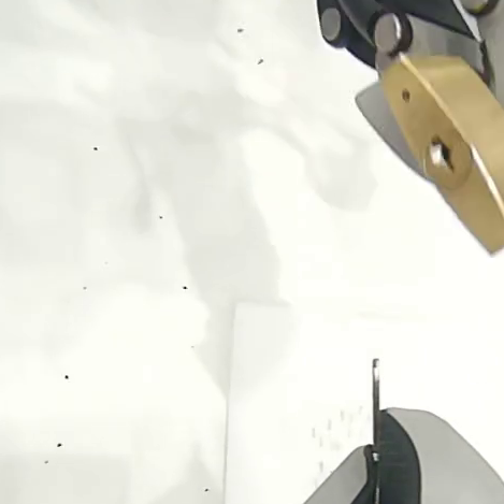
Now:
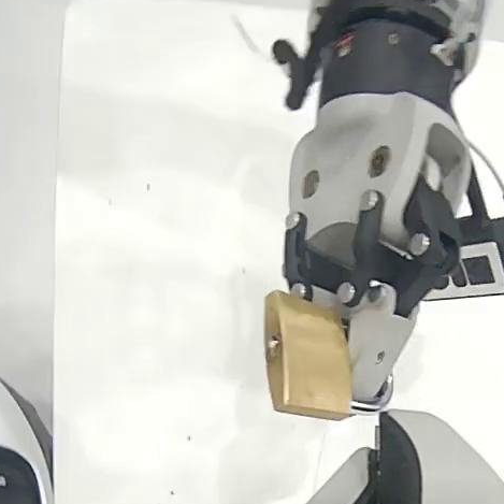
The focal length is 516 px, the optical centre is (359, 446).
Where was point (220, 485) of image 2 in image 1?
[113, 425]
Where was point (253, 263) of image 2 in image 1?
[106, 134]
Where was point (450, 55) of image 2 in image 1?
out of view
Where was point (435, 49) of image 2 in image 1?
out of view
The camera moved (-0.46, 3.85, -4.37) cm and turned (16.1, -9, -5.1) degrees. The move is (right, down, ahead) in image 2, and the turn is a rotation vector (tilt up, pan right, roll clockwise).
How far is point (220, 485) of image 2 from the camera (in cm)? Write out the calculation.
In image 1: (113, 425)
Lens distortion: too large to triangulate
Estimated depth ≈ 37.3 cm
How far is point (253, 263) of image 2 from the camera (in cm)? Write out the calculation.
In image 1: (106, 134)
Lens distortion: too large to triangulate
Estimated depth ≈ 41.3 cm
